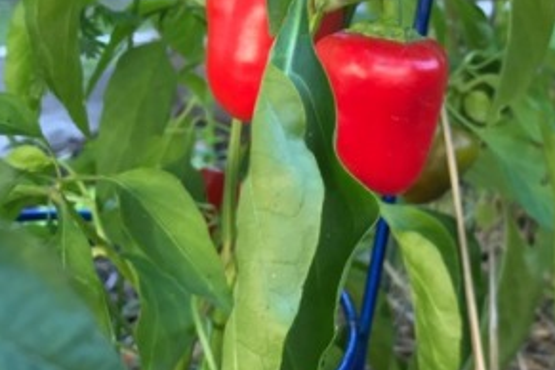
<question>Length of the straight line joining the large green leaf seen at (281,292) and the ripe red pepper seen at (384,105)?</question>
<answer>approximately 15.0 cm</answer>
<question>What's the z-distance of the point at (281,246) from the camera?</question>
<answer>approximately 42.8 cm</answer>
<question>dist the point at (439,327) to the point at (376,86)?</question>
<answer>approximately 9.5 cm</answer>
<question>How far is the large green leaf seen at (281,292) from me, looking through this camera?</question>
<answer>approximately 42.4 cm</answer>
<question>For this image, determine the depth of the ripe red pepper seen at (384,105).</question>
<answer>approximately 56.2 cm</answer>
